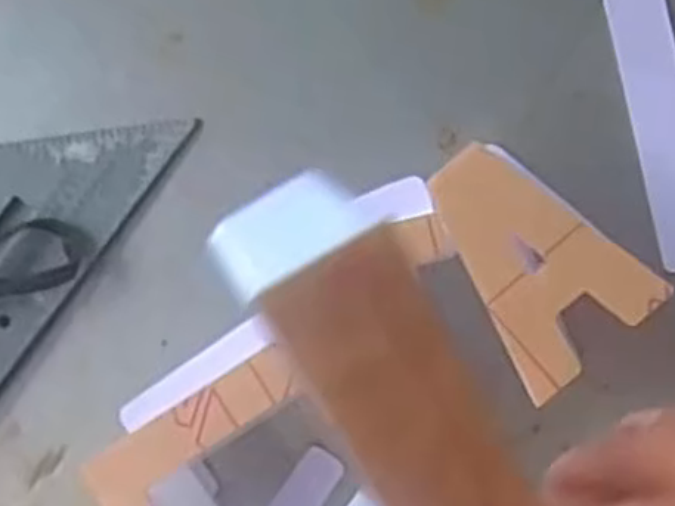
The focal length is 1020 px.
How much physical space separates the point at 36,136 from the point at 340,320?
308 millimetres

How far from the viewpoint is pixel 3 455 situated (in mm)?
428

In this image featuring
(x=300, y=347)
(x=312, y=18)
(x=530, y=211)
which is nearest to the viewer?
(x=300, y=347)

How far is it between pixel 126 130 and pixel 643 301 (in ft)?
0.684

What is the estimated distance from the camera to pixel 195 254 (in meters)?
0.408

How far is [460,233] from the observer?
343 millimetres

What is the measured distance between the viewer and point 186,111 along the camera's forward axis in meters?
0.410

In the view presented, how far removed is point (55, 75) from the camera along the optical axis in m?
0.420

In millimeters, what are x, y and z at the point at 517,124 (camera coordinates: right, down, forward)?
(68, -49, 381)

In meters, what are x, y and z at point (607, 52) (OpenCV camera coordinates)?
(0.101, -0.076, 0.373)

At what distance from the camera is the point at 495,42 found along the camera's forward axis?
0.385m

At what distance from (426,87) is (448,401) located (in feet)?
0.846

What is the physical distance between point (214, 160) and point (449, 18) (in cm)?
10.5

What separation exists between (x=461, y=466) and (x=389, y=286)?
0.103 ft

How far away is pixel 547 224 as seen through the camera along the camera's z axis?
33.8cm

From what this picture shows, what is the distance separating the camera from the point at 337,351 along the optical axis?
14.1 cm

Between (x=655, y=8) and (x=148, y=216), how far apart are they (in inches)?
8.21

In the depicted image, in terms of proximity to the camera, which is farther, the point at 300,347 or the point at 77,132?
the point at 77,132

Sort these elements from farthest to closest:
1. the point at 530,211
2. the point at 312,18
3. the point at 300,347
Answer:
the point at 312,18 > the point at 530,211 > the point at 300,347

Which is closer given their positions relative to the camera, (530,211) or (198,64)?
(530,211)

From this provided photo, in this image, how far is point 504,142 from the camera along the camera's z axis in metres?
0.382

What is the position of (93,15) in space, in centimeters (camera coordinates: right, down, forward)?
(-9.0, -9.1, 41.7)

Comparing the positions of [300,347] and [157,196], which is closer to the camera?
[300,347]
